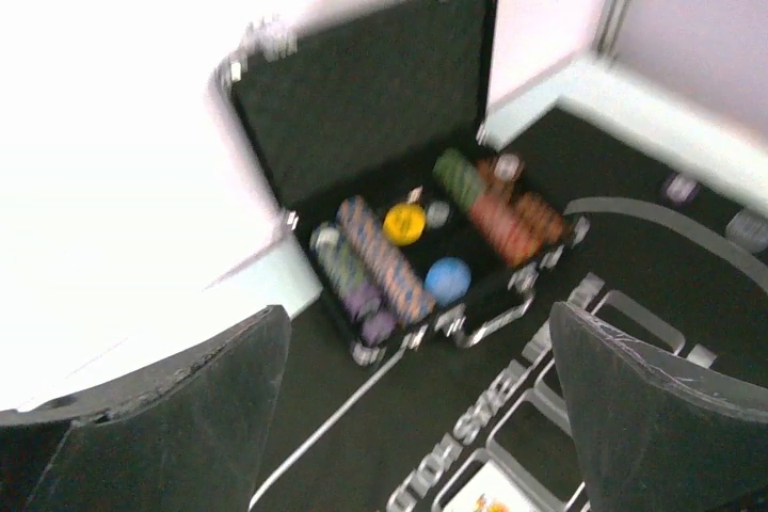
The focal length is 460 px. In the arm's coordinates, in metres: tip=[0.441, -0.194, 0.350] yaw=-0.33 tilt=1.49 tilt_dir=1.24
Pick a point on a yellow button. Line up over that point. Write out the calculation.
Yellow button: at (403, 223)
Where the gripper would land: (438, 480)
Offset right in the picture: about -0.034 m
Offset up in the picture: about 0.292 m
Picture right, in the arm's axes = (cos(yaw), sin(yaw)) = (cos(-0.33), sin(-0.33)) = (0.946, -0.324)
Picture up, in the arm's axes = (-sin(yaw), cos(yaw)) = (0.324, 0.946)
Move = offset right * picture right + offset up * picture up = -0.034 * (0.946, -0.324) + 0.292 * (0.324, 0.946) = (0.062, 0.287) m
New position = tip + move = (0.441, -0.194) + (0.062, 0.287) = (0.503, 0.093) m
Length of the move = sqrt(0.062^2 + 0.287^2) = 0.294 m
Lined up already (within 0.02 m)? 0.294 >= 0.02, so no
